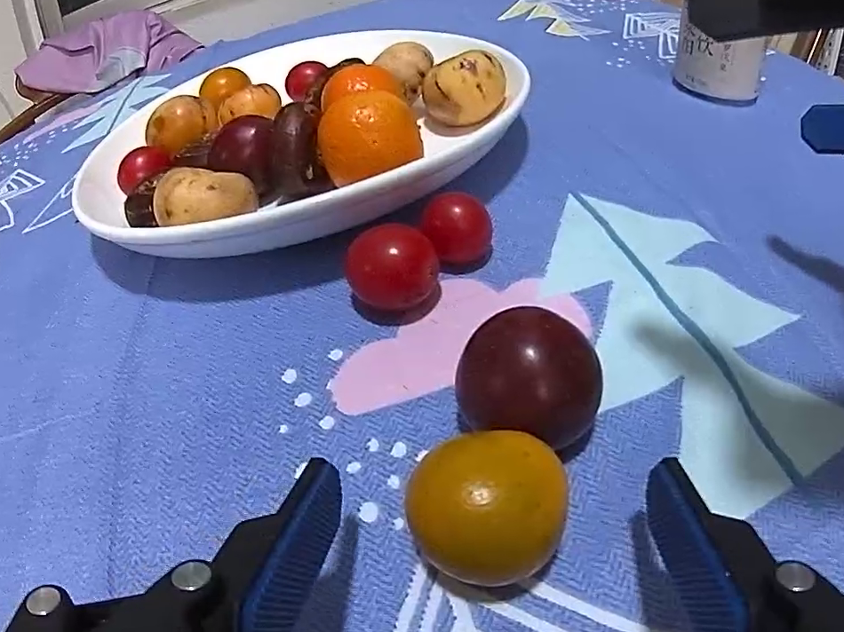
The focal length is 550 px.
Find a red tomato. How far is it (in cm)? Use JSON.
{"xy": [394, 269], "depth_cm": 17.7}
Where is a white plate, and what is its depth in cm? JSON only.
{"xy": [98, 201], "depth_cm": 22.3}
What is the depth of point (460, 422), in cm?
16.1
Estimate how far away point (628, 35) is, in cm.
43.6
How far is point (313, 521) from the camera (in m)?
0.098
